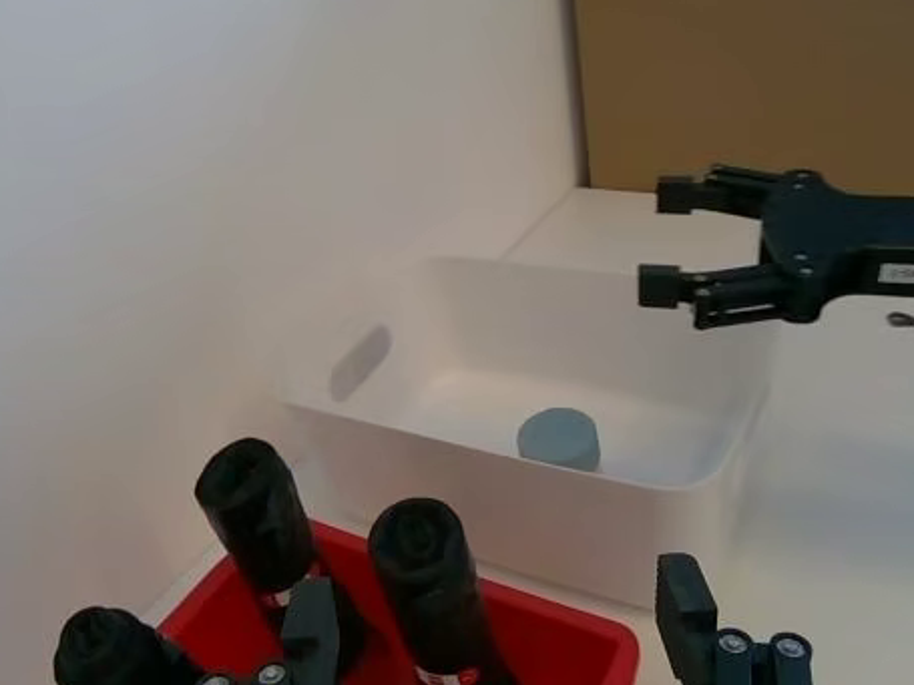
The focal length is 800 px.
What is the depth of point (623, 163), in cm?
93.3
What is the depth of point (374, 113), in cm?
65.1
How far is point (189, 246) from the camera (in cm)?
51.9
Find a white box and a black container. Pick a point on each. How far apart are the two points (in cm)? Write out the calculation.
White box: at (412, 392), depth ≈ 65.7 cm
Black container: at (416, 545), depth ≈ 32.7 cm
Difference in the image plane ≈ 4.4 cm
Depth difference = 65.7 − 32.7 = 33.0 cm
Distance = √(difference in the image plane² + depth difference²) = √(4.4² + 33.0²) = 33.3 cm
